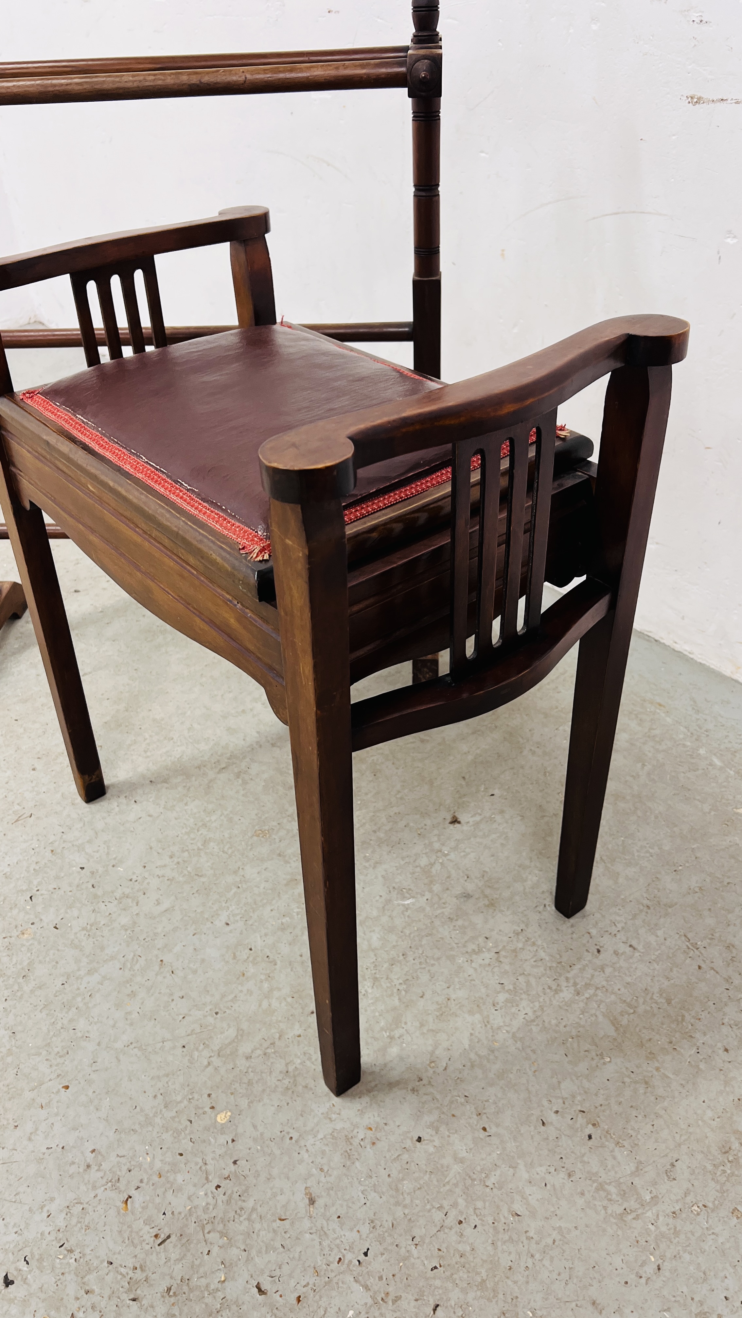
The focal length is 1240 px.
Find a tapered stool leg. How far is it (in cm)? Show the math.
Pixel: (324, 759)
Endpoints: (308, 506), (340, 1091)
Apparent size = √((340 - 308)² + (1091 - 506)²) = 586 px
Real size ≈ 48.4 cm
Depth = focal length × real size / apparent size = 1240 × 48.4 / 586 = 102.4 cm
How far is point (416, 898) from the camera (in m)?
1.492
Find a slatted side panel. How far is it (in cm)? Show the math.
Pixel: (516, 530)
Endpoints: (466, 675), (522, 425)
Apparent size = √((522 - 466)² + (675 - 425)²) = 256 px
Real size ≈ 22.2 cm
Depth = focal length × real size / apparent size = 1240 × 22.2 / 256 = 107.5 cm
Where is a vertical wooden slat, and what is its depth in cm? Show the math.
Pixel: (458, 556)
Endpoints: (456, 675), (461, 443)
Apparent size = √((461 - 456)² + (675 - 443)²) = 232 px
Real size ≈ 19.5 cm
Depth = focal length × real size / apparent size = 1240 × 19.5 / 232 = 104.2 cm
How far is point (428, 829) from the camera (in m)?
1.593
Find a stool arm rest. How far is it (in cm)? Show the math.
Pixel: (462, 406)
Endpoints: (264, 481), (688, 327)
Apparent size = √((688 - 264)² + (481 - 327)²) = 451 px
Real size ≈ 34.2 cm
Depth = focal length × real size / apparent size = 1240 × 34.2 / 451 = 94.0 cm
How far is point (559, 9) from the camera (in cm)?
166.5
